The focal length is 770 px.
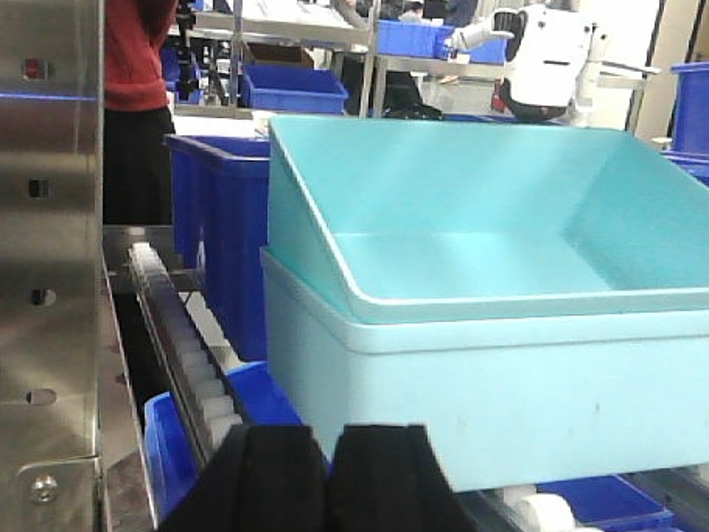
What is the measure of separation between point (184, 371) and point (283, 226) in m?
0.19

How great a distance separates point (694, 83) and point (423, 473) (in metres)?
1.09

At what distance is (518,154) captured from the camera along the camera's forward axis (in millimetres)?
616

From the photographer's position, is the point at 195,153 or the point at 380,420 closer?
the point at 380,420

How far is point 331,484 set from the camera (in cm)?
10.2

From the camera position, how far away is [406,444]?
10.9cm

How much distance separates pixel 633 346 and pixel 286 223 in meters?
0.21

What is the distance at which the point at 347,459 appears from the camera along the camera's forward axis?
106mm

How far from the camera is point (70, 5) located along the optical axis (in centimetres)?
30.4

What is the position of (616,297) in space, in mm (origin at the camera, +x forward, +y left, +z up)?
(431, -142, -17)

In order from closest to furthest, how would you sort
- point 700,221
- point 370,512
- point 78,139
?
point 370,512
point 78,139
point 700,221

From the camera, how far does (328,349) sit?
1.390ft

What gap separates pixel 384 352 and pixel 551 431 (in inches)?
4.85

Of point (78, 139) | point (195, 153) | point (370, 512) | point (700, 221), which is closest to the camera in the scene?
point (370, 512)

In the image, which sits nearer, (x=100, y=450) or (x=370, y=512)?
(x=370, y=512)

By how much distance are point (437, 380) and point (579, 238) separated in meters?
0.28

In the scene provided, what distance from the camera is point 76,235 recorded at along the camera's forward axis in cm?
34.1

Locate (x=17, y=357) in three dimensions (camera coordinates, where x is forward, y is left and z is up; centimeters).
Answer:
(34.5, 15.3, -4.1)

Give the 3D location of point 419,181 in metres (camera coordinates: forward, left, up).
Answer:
(0.595, -0.049, 0.065)

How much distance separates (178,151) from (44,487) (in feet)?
1.64

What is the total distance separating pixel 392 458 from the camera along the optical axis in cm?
10.5

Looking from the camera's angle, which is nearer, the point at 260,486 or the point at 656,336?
the point at 260,486

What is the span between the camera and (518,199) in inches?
24.90
